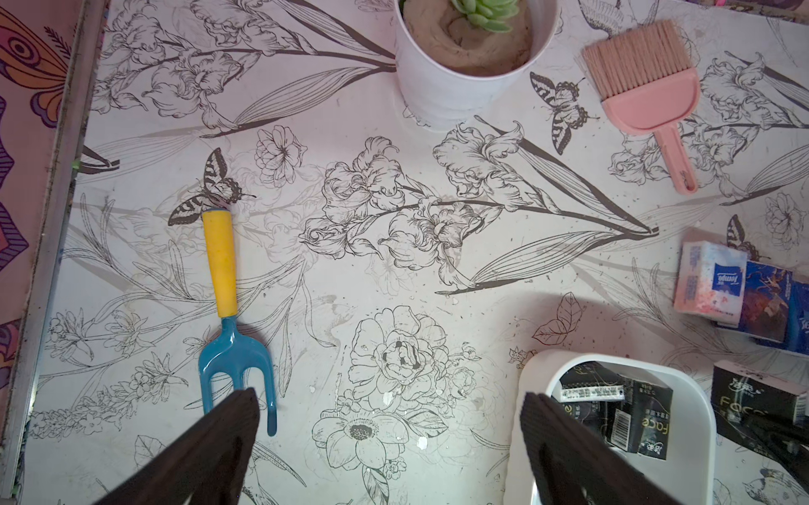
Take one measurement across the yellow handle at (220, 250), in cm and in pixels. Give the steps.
True span ≈ 10.1 cm
Endpoints: (215, 209), (230, 315)
Span in pixels = sqrt((230 - 215)^2 + (315 - 209)^2) = 107 px
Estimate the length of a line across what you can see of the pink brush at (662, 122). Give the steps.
True span ≈ 19.8 cm
Endpoints: (627, 32), (690, 193)
Span in pixels = sqrt((690 - 627)^2 + (193 - 32)^2) = 173 px
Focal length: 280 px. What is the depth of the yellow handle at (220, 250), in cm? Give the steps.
Distance = focal length * true span / span in pixels = 280 * 10.1 / 107 = 26.4 cm
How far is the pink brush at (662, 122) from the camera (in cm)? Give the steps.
Distance = focal length * true span / span in pixels = 280 * 19.8 / 173 = 32.0 cm
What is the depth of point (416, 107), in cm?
29.7
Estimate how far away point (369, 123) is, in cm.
32.3
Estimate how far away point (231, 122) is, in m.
0.31
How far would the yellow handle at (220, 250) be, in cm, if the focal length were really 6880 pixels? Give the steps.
Distance = focal length * true span / span in pixels = 6880 * 10.1 / 107 = 649.4 cm
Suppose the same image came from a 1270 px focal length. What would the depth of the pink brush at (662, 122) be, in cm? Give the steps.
Distance = focal length * true span / span in pixels = 1270 * 19.8 / 173 = 145.4 cm
